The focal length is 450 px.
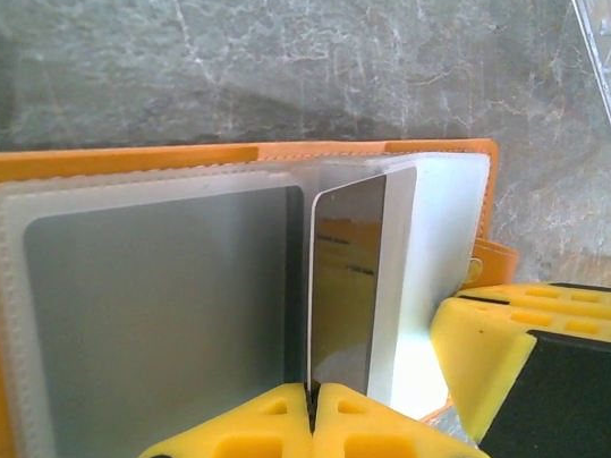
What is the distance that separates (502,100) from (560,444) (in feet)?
0.372

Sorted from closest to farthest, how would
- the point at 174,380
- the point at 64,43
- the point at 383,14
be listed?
the point at 64,43
the point at 174,380
the point at 383,14

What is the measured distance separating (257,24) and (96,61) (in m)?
0.034

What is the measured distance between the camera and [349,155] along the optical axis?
0.377 ft

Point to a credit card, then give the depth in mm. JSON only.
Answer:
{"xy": [346, 277], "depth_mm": 114}

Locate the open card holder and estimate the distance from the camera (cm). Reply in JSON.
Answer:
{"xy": [85, 166], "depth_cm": 7.5}

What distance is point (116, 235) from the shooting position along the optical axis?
0.256 feet

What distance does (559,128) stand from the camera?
0.647 ft

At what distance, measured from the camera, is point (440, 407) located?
0.528 feet

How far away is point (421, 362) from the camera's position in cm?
14.5

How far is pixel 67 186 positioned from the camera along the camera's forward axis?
73 millimetres

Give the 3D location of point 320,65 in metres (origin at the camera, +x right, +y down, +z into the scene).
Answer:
(0.003, -0.038, 0.104)

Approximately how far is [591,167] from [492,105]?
114 millimetres

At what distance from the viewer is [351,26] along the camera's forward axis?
108 millimetres

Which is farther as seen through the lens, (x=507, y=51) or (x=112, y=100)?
(x=507, y=51)

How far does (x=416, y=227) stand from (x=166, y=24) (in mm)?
82

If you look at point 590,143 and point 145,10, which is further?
point 590,143

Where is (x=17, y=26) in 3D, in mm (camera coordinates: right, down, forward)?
(-43, -30, 66)

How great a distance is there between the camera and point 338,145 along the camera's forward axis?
0.112 m
